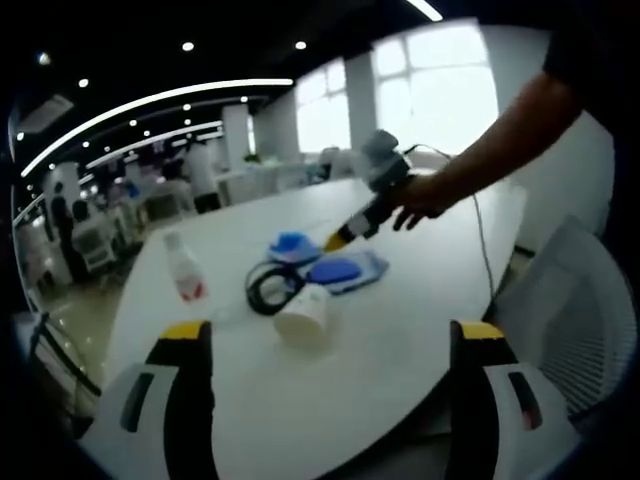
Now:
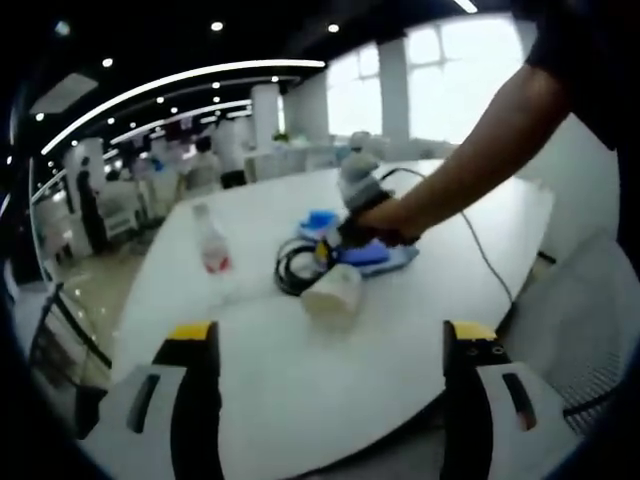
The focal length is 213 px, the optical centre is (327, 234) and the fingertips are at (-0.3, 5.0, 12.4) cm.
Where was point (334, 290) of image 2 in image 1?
[305, 311]
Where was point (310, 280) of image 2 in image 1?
[280, 304]
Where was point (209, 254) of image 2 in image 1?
[183, 282]
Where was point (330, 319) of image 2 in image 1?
[303, 340]
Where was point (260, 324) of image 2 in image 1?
[236, 349]
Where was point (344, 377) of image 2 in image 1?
[323, 394]
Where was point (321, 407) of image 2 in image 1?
[304, 424]
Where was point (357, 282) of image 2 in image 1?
[326, 301]
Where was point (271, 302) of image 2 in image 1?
[246, 326]
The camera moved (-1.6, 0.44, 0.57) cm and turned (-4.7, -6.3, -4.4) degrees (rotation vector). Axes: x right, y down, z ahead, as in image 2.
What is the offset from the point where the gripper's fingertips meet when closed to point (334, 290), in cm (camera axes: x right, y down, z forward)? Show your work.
Match in image 1: (305, 311)
Lens distortion: too large to triangulate
Depth by eye ≈ 26.6 cm
Right of the camera ≈ 0.8 cm
Down from the camera ≈ 7.2 cm
From the fingertips = (right, down, depth) - fingertips = (0.8, 7.2, 26.6) - (-0.3, 5.0, 12.4) = (1.1, 2.2, 14.2) cm
If I closed now, would that point be between the fingertips? no
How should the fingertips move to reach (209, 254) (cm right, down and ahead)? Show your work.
Match in image 1: (183, 282)
Lens distortion: too large to triangulate
Depth by eye ≈ 28.8 cm
Right of the camera ≈ -18.1 cm
Down from the camera ≈ 3.1 cm
From the fingertips = (right, down, depth) - fingertips = (-18.1, 3.1, 28.8) - (-0.3, 5.0, 12.4) = (-17.8, -1.9, 16.4) cm
If I closed now, would that point be between the fingertips? no
